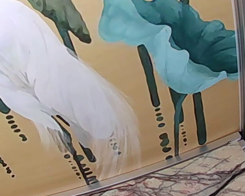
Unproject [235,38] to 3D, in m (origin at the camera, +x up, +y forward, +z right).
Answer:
(0.116, 0.569, 0.225)

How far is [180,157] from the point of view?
71.1 centimetres

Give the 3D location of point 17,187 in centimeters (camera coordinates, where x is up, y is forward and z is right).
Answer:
(-22.3, 69.6, -25.8)

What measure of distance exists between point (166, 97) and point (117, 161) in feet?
0.648

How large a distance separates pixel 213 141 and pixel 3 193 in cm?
54.0

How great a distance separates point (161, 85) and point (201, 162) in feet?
0.702

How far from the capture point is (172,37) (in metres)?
0.543

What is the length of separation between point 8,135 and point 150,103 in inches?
11.92

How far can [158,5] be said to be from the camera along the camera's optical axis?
1.652 feet

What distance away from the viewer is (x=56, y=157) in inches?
25.93

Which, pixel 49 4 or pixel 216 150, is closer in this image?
pixel 49 4

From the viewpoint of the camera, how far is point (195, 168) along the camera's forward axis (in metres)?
0.662

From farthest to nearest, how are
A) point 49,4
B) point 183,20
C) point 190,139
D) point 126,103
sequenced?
point 190,139
point 126,103
point 183,20
point 49,4

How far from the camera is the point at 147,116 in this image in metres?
0.637

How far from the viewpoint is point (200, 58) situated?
1.903 feet

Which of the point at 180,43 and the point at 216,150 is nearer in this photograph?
the point at 180,43

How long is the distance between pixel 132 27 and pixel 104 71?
9.8 centimetres

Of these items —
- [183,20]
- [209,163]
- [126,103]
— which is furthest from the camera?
[209,163]

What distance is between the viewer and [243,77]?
612 millimetres

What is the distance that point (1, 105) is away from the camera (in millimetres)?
558

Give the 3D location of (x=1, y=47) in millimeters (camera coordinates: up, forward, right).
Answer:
(85, 492, -211)

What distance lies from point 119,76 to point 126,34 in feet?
0.277

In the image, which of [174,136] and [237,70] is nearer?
[237,70]
